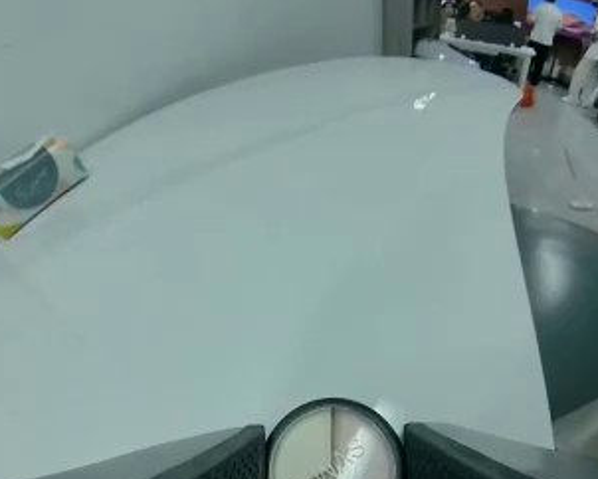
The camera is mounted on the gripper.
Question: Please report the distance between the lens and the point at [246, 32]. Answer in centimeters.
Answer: 63.2

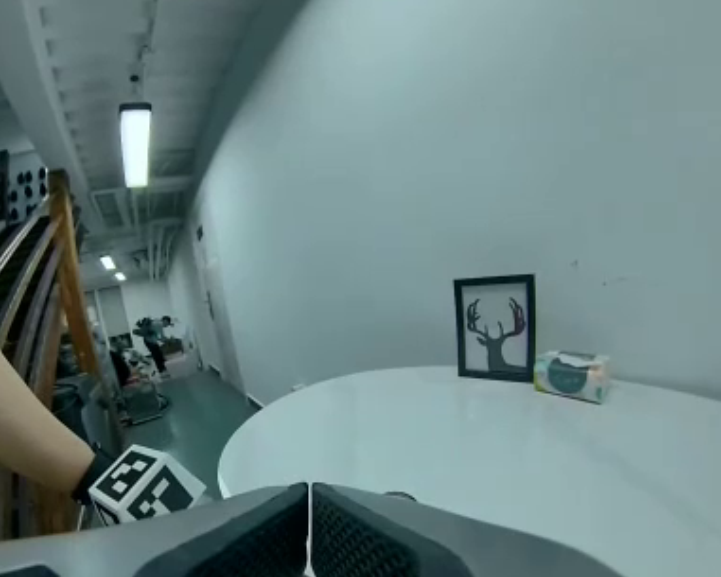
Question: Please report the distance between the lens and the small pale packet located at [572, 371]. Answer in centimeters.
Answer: 41.4

